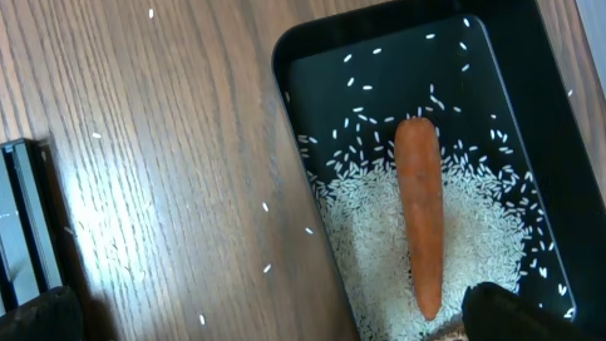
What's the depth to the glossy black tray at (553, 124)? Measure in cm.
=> 28.9 cm
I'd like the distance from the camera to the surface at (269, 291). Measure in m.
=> 0.271 m
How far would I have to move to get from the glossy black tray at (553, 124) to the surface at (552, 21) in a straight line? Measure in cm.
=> 9.4 cm
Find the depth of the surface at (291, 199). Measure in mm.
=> 276 mm
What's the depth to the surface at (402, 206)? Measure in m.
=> 0.289 m
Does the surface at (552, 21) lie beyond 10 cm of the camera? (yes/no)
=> Yes
